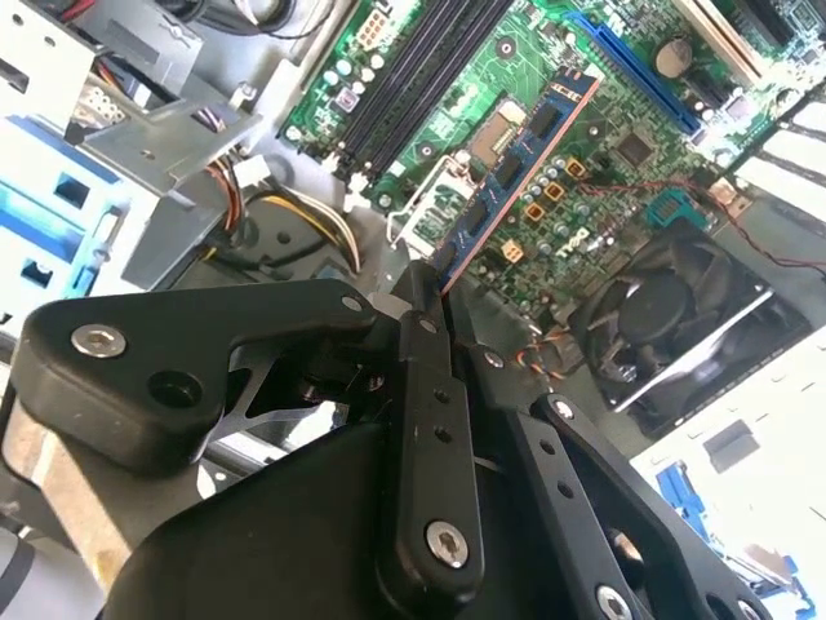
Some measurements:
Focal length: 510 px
Question: Would a ruler show the fan located at (658,317) as wider than 2 inches?
Answer: Yes

Question: Report the depth value at the ram located at (523,160). (in inches)
Answer: Approximately 5.6 inches

